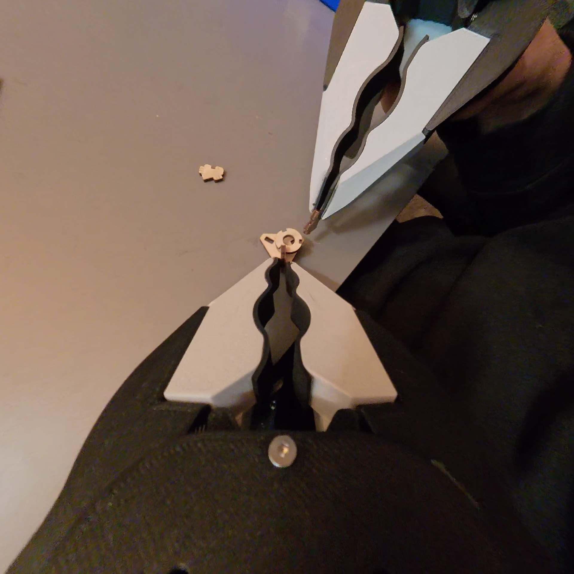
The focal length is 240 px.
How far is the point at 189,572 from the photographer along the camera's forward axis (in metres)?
0.04

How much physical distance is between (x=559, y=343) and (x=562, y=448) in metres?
0.05

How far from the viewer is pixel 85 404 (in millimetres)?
113

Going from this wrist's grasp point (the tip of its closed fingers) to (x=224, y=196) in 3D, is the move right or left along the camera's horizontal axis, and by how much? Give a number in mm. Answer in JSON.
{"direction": "left", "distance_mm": 45}

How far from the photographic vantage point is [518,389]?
0.358ft

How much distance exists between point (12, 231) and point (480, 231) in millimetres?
433

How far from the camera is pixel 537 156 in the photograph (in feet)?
0.63

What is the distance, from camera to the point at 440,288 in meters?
0.16

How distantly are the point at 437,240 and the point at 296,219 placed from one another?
12.1 centimetres

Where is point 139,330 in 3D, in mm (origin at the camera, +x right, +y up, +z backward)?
(-79, -23, -130)

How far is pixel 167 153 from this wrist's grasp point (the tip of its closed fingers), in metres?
0.12

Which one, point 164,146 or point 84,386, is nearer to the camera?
point 84,386

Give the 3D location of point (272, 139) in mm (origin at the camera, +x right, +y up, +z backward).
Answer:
(-12, 125, -204)

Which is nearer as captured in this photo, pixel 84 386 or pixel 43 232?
pixel 84 386

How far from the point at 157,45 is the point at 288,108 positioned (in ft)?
0.42

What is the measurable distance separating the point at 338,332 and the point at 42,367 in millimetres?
139

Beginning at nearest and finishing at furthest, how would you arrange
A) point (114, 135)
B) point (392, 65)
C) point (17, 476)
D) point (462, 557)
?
point (462, 557) → point (17, 476) → point (392, 65) → point (114, 135)

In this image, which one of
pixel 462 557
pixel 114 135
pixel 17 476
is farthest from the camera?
pixel 114 135

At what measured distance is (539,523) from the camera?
0.09 metres

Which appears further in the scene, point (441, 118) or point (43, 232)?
point (43, 232)

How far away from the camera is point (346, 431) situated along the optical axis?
0.06 metres

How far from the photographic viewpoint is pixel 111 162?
0.532 feet

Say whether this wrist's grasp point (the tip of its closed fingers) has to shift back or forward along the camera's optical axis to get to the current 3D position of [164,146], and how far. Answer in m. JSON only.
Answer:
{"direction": "forward", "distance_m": 0.024}

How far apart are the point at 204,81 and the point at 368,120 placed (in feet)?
0.50

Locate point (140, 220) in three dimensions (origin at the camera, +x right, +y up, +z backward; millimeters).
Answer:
(-92, 42, -152)

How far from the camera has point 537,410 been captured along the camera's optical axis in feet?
0.33

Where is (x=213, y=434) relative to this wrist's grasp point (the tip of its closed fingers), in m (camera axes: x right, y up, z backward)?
(-0.016, -0.047, 0.100)
